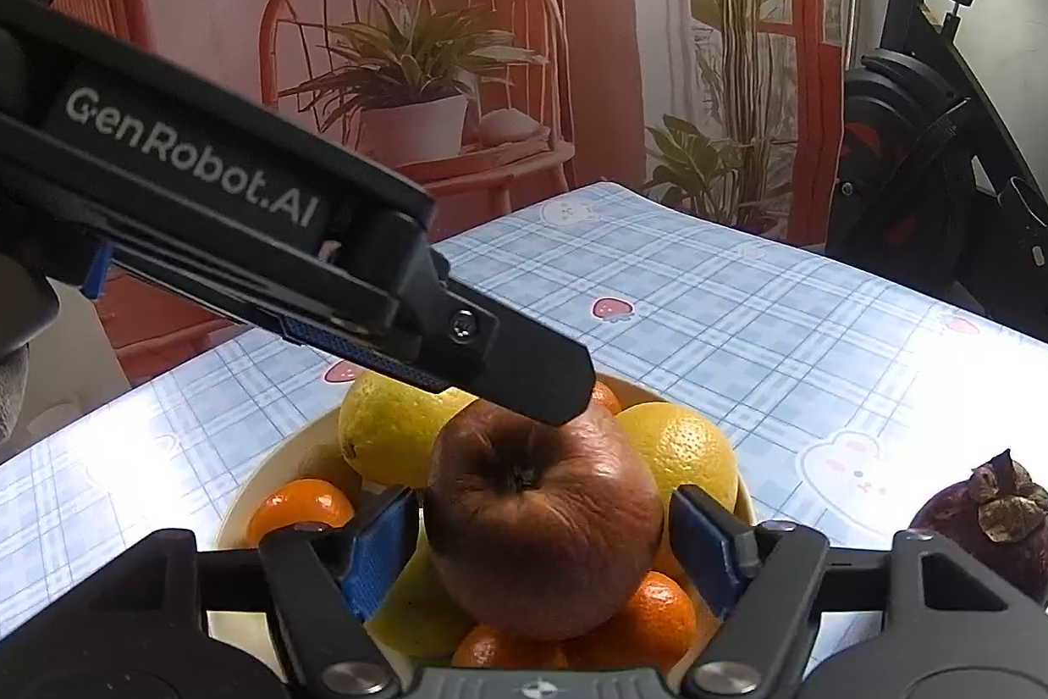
(1) Tell me the width of the wrinkled red-brown apple @ (544, 528) in the real world. Tell me briefly.
Solution: Maybe 4.9 cm.
(2) what is distance of the cream bowl @ (239, 509) to the camera
Tell me briefly.
Solution: It's roughly 22.4 cm from the lens.
(3) The dark purple mangosteen @ (989, 535) — depth? Tell me briefly.
Solution: Somewhere near 14.2 cm.
(4) Estimate the camera's range to the wrinkled red-brown apple @ (544, 528). Tell me briefly.
Solution: About 11.7 cm.
